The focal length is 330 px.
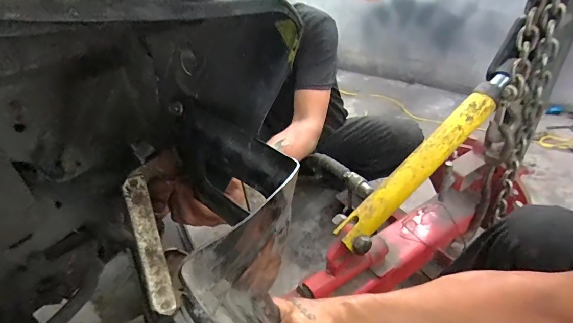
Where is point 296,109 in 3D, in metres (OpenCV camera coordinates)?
(0.022, -0.112, 0.711)

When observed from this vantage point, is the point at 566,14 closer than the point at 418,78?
Yes

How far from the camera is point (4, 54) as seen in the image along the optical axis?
1.168 ft

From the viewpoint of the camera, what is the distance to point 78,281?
0.60 meters

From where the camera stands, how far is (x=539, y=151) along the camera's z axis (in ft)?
4.24

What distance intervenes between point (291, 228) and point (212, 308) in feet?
3.22

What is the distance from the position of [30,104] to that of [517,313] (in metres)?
0.59

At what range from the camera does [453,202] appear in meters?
0.84

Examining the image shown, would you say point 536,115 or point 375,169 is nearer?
point 536,115

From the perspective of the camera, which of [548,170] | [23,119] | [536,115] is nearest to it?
[23,119]

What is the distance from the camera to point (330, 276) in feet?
2.23

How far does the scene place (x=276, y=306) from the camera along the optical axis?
39.7 cm

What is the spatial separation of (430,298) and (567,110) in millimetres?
1485

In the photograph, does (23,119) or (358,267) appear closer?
(23,119)

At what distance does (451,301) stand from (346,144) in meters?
0.58

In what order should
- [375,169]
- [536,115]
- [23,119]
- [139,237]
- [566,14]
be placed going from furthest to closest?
1. [375,169]
2. [536,115]
3. [566,14]
4. [23,119]
5. [139,237]

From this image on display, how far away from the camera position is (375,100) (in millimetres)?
1677

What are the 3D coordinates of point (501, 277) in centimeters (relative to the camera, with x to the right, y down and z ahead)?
(24.9, 13.5, 38.6)

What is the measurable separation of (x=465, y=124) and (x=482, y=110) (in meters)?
0.04

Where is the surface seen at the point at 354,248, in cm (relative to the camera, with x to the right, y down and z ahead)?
(13.1, 16.7, 63.8)

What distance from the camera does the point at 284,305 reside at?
0.40 m

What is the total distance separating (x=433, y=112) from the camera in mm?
1631

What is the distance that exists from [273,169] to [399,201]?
0.47m
